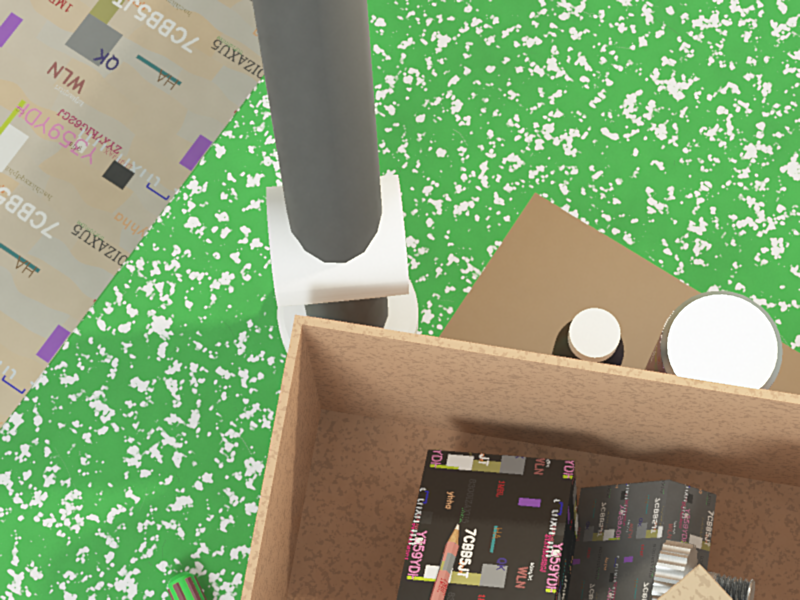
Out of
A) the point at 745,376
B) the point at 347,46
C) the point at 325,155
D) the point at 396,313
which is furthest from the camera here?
the point at 396,313

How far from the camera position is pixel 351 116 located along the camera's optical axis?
98.0cm

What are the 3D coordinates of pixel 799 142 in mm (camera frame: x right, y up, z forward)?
(273, 108, 1353)

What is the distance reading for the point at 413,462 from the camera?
1292 mm

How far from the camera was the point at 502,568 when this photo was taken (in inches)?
45.75

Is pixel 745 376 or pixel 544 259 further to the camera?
pixel 544 259

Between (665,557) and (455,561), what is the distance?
4.86 inches

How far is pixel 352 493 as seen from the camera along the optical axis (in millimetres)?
1287

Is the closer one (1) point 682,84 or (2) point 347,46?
(2) point 347,46

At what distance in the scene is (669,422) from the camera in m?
1.172

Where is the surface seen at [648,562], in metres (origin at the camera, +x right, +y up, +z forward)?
(0.149, -0.157, 1.188)

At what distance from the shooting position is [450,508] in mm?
1194

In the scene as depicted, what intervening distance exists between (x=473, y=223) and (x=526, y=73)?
11.5 cm

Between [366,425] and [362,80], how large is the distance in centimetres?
38.4

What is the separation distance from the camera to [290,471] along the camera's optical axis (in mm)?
1161

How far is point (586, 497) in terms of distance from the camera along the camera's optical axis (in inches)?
49.48

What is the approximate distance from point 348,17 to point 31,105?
120.7 centimetres

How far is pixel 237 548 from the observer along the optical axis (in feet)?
4.207

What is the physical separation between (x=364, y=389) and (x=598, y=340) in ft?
0.497

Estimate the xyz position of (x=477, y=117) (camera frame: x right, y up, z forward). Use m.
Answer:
(0.053, 0.125, 1.361)

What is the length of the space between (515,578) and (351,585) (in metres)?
0.153

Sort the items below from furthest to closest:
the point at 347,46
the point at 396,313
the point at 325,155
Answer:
the point at 396,313
the point at 325,155
the point at 347,46

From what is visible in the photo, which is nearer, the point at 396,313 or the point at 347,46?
the point at 347,46
